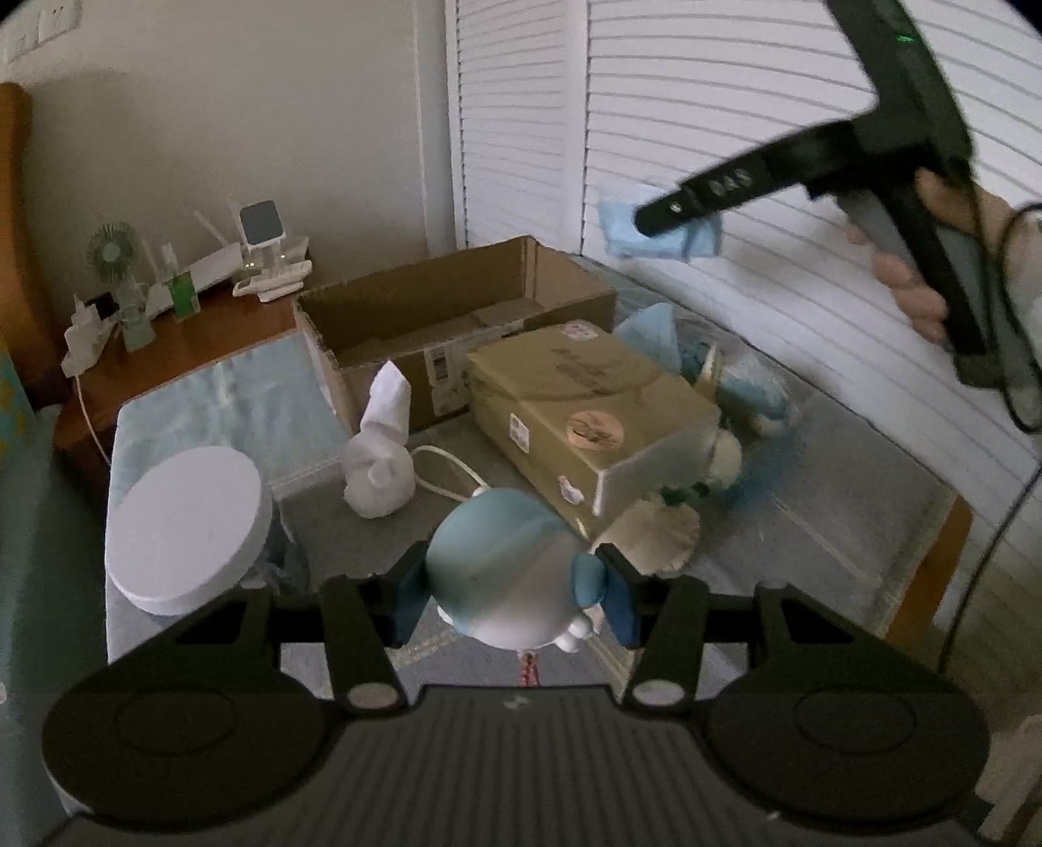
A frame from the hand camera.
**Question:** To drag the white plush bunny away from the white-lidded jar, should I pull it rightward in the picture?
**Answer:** yes

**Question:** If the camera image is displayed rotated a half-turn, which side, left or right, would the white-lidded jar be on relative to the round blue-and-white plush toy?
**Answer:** right

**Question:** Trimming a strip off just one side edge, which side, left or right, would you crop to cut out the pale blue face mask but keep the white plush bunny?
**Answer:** right

